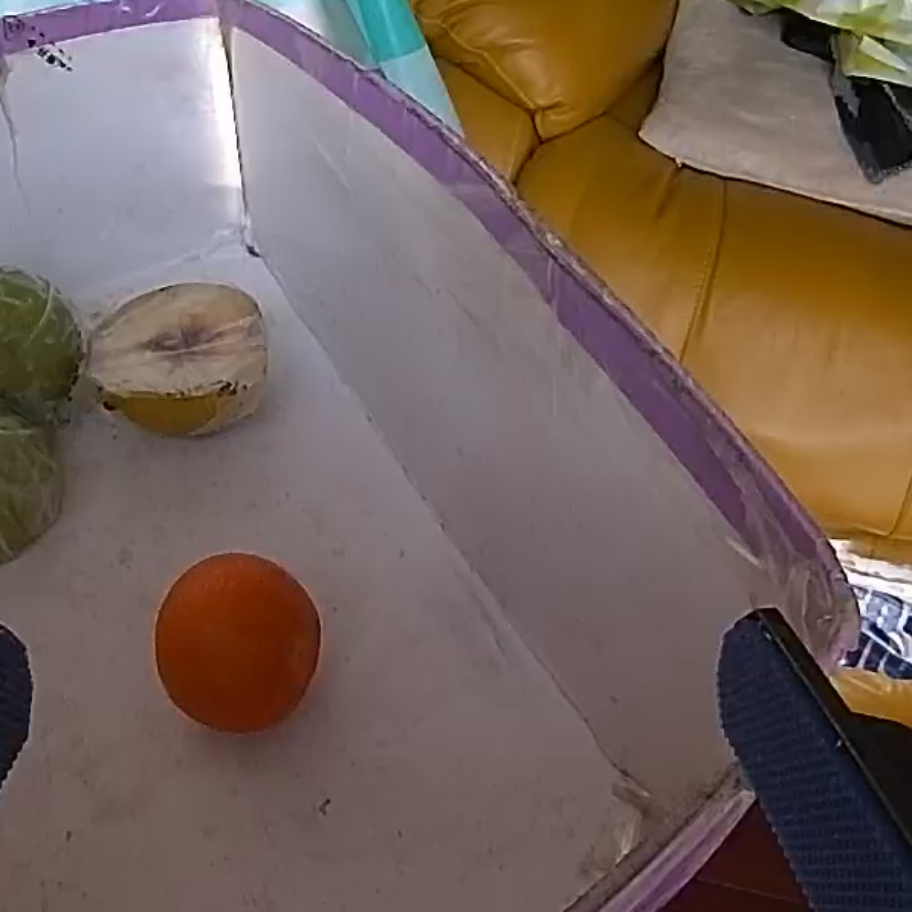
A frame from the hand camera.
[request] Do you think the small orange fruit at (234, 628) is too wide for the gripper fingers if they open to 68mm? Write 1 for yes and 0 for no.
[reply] 0
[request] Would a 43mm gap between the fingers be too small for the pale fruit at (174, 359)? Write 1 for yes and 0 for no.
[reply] 1
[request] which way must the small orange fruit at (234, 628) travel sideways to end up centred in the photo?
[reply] right
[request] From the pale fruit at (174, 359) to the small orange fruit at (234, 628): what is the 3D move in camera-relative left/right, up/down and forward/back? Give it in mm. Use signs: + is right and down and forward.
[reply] +31, +65, -82
